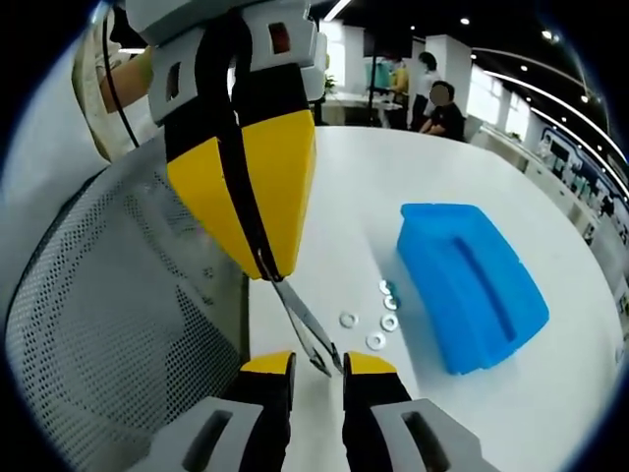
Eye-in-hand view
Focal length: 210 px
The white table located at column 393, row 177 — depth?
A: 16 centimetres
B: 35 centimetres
B
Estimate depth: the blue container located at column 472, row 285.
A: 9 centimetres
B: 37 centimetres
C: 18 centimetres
C
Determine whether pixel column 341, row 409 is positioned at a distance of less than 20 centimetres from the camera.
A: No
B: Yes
B
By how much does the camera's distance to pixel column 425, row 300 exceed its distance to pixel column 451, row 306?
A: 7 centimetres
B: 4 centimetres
B
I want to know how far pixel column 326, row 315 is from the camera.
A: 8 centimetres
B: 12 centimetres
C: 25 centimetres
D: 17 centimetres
D
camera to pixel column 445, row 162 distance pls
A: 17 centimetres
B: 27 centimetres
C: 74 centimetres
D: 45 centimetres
D
